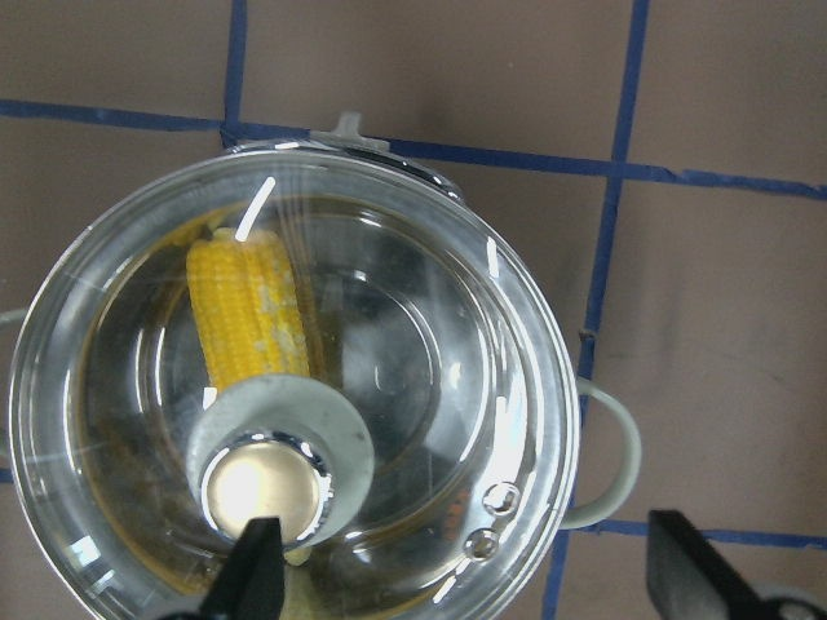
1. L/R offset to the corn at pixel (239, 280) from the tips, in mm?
Probably 96 mm to the left.
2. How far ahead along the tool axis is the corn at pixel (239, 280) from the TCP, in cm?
Close to 13.0 cm.
